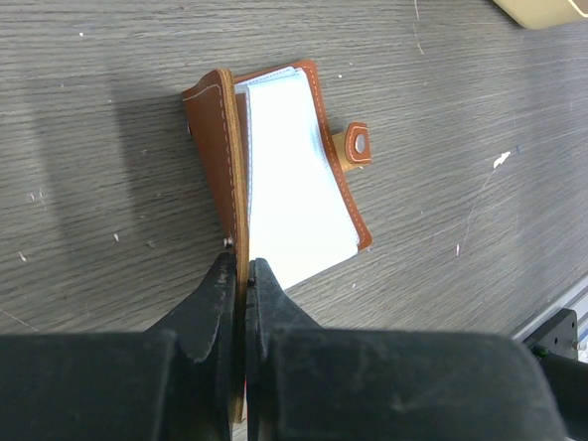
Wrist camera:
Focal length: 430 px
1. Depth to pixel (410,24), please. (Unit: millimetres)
Approximately 277 millimeters.
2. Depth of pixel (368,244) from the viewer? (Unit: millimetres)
Close to 249 millimeters.
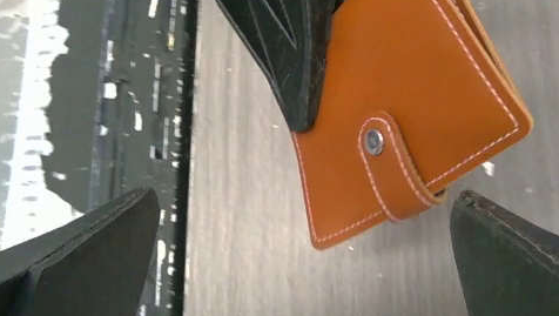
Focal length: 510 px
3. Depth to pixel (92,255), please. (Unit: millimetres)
Approximately 110 millimeters.
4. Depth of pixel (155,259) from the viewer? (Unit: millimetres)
Close to 341 millimeters.
